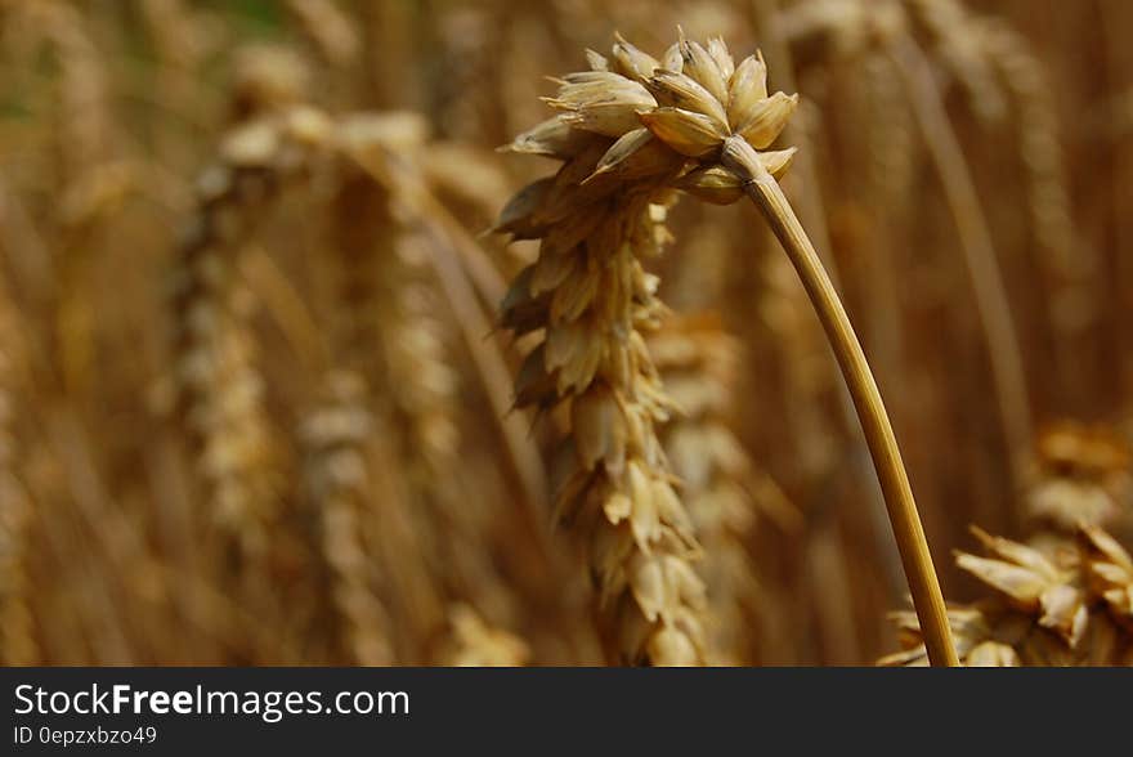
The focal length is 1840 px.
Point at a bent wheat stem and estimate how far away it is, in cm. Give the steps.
Pixel: (858, 392)
Edges: (738, 137), (954, 662)
Apparent span = √((954 - 738)² + (662 - 137)²) = 568 px
Physical span ≈ 6.8 cm
Depth = focal length · physical span / apparent span = 1840 · 6.8 / 568 = 22.0 cm
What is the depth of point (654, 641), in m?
0.266
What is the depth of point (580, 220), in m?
0.244
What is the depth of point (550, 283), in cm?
24.6
